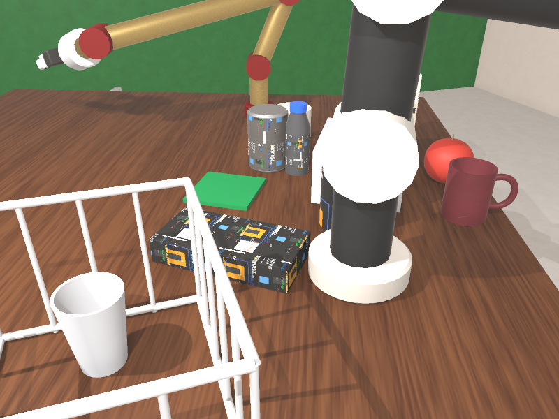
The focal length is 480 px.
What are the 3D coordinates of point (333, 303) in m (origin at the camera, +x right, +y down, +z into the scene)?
(0.064, 0.111, 0.561)

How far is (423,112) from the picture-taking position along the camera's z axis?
119.8 cm

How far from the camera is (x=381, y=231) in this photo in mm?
542

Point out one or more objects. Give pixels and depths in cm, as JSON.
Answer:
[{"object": "bottle", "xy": [297, 140], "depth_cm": 83.5}, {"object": "box", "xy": [238, 248], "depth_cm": 59.5}, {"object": "can", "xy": [267, 137], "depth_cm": 84.2}, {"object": "tile", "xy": [228, 190], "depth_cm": 80.3}]

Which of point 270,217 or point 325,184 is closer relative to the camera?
point 325,184

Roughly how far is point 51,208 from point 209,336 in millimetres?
413

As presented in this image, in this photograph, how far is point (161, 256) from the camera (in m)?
0.623

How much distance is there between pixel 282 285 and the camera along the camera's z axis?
57.2 centimetres

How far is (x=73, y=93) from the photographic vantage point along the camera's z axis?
4.419ft

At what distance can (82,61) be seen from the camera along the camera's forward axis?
94.7 centimetres

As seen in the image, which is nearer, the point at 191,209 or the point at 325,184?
the point at 191,209

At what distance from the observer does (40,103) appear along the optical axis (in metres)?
1.259

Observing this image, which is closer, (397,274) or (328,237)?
(397,274)

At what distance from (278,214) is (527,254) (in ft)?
1.173

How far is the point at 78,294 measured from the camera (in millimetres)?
468

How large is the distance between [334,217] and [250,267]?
0.118 m

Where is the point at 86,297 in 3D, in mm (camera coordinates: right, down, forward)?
(-192, 87, 474)

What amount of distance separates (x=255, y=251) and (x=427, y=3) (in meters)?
0.333
